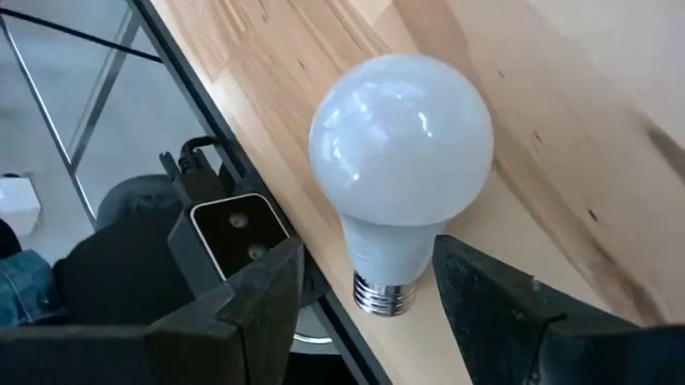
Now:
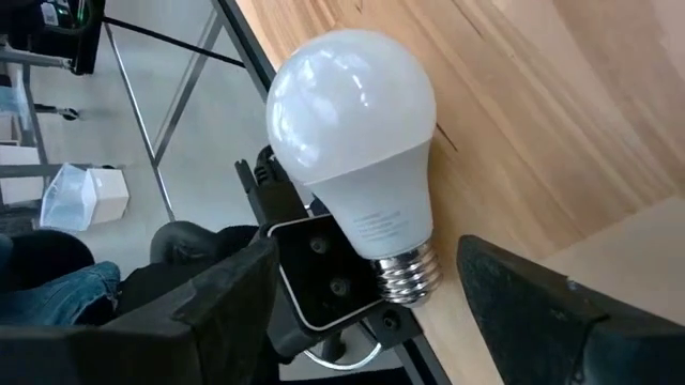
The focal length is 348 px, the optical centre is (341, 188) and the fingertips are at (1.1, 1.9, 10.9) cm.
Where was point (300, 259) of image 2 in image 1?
[221, 232]
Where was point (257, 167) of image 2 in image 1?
[181, 158]
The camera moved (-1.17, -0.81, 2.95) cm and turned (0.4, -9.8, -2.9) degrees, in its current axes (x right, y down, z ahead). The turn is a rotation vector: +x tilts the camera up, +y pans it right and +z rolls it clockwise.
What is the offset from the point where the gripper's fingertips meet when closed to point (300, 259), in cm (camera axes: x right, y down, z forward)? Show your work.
Same point in image 1: (221, 232)
Lens distortion: small
Without the rotation = (221, 232) rotated by (-0.4, 9.8, 2.9) degrees = (282, 228)
Parallax in y = 228 − 259 = -31 px
Pixels from centre = 228 − 188 = 40 px
Depth = (focal length × move down − pixels from centre × move ahead) ÷ parallax = (348 × (-0.81) − 40 × 2.95) ÷ (-31) = (-281.88 − 118) ÷ (-31) = -399.88 ÷ (-31) = 12.9 cm
Right of the camera = (x − centre x) × depth ÷ focal length = (300 − 341) × 12.9 ÷ 348 = -1.5 cm
Down from the camera = (y − centre y) × depth ÷ focal length = (259 − 188) × 12.9 ÷ 348 = 2.6 cm
From the fingertips = (right, down, depth) − fingertips = (-1.5, 2.6, 12.9) − (1.1, 1.9, 10.9) = (-2.6, 0.7, 2.0) cm
Would closing now pinch that exact spot? no
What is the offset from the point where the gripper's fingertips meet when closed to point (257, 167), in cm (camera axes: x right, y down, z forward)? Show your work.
Same point in image 1: (181, 158)
Lens distortion: small
Without the rotation = (181, 158) rotated by (-0.4, 9.8, 2.9) degrees = (250, 156)
Parallax in y = 156 − 167 = -11 px
Pixels from centre = 156 − 188 = -32 px
Depth = (focal length × move down − pixels from centre × move ahead) ÷ parallax = (348 × (-0.81) − (-32) × 2.95) ÷ (-11) = (-281.88 − (-94.4)) ÷ (-11) = -187.48 ÷ (-11) = 17.0 cm
Right of the camera = (x − centre x) × depth ÷ focal length = (257 − 341) × 17.0 ÷ 348 = -4.1 cm
Down from the camera = (y − centre y) × depth ÷ focal length = (167 − 188) × 17.0 ÷ 348 = -1.0 cm
From the fingertips = (right, down, depth) − fingertips = (-4.1, -1.0, 17.0) − (1.1, 1.9, 10.9) = (-5.2, -2.9, 6.1) cm
Would closing now pinch that exact spot? no
